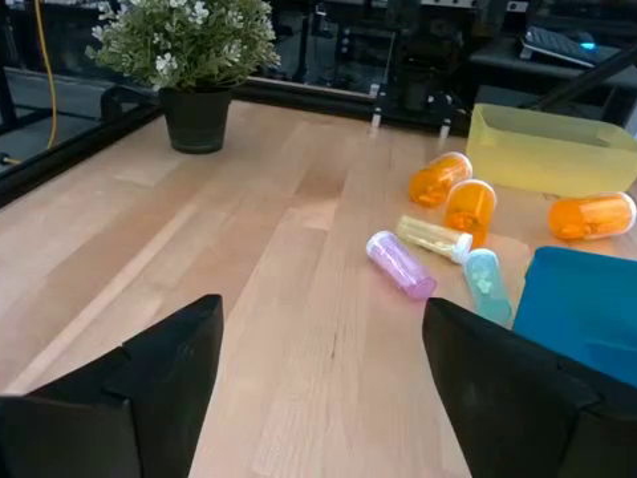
**How far into the scene is the purple bottle at 389,252, counting from the camera (mm)?**
350

**Sideways adjustment for the blue bin at 613,311 (mm)? Positive means left.**
-216

**Along the gripper's pointing direction, how far is the fingertip plane from the blue bin at 613,311 (mm)?**
164

**In which direction and by how much should the end effector translate sideways to align with the purple bottle at 389,252 (mm)? Count left as positive.**
-74

